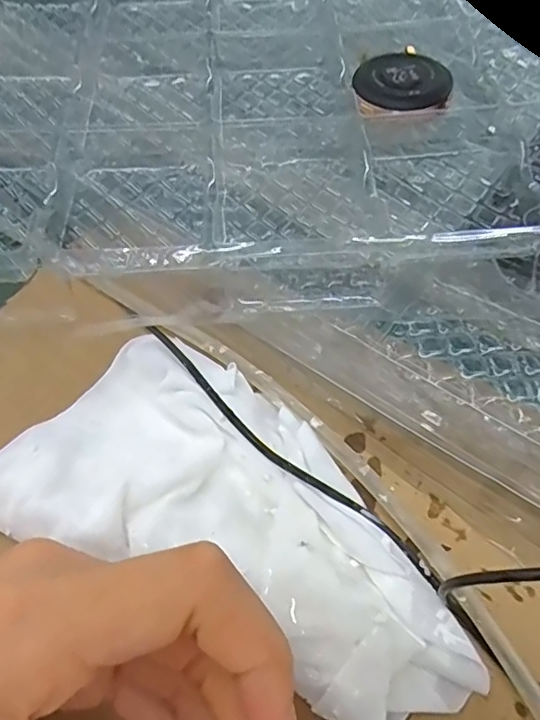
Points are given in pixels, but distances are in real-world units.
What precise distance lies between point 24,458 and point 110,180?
0.368ft

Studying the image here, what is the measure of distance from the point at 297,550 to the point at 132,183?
0.153 meters

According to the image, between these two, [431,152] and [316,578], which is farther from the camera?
[431,152]

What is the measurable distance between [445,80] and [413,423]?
15.2 centimetres

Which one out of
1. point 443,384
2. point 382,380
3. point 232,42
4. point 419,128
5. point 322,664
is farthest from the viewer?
point 232,42

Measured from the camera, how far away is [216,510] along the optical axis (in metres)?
0.182

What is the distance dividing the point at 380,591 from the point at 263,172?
6.38 inches

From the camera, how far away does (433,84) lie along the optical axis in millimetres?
241

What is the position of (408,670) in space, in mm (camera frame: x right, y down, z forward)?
(40, 90, 161)

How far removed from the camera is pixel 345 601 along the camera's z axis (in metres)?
0.163

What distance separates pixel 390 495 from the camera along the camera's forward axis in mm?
186

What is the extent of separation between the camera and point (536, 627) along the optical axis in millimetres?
175

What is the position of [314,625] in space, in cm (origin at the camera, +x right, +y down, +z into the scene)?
(1.3, 7.6, 16.0)

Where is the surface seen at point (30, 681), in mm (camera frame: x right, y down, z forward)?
(-44, 59, 102)

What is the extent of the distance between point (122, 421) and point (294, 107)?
15.8 centimetres

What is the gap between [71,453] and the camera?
0.196 m

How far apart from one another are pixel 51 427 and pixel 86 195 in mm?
90

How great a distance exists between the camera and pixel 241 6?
0.301m

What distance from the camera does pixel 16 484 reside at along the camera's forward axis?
0.183 meters

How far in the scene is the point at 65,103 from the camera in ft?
0.821

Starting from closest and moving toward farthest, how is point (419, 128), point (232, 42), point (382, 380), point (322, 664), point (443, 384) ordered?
1. point (322, 664)
2. point (443, 384)
3. point (382, 380)
4. point (419, 128)
5. point (232, 42)

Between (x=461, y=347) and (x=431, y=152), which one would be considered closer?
(x=461, y=347)

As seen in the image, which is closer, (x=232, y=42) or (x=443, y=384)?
(x=443, y=384)
